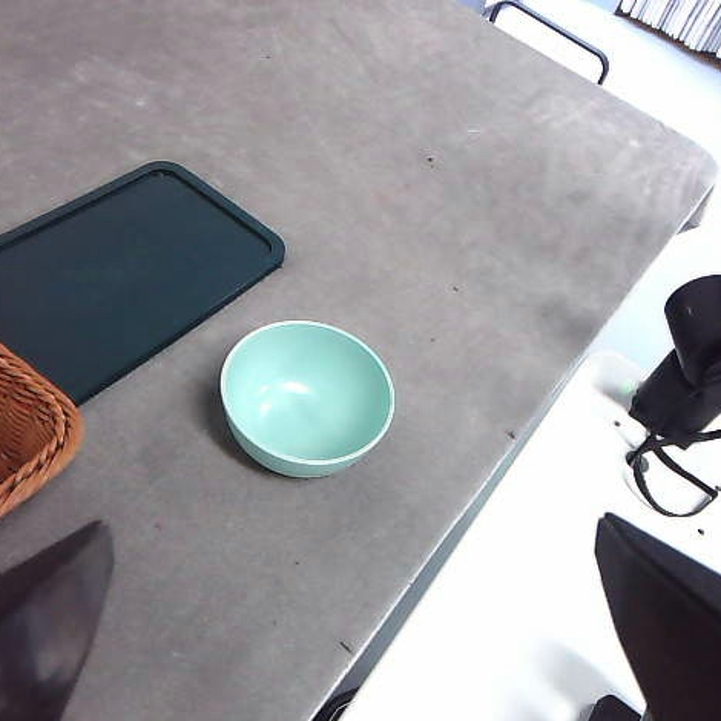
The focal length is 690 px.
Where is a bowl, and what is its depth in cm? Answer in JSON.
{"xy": [306, 390], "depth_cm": 52.3}
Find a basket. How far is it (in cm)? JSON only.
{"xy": [19, 428], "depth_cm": 43.3}
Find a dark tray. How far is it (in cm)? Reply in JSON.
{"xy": [108, 276], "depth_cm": 56.0}
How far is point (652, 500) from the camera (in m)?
0.544
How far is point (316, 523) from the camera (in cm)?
47.5
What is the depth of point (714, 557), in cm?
52.4
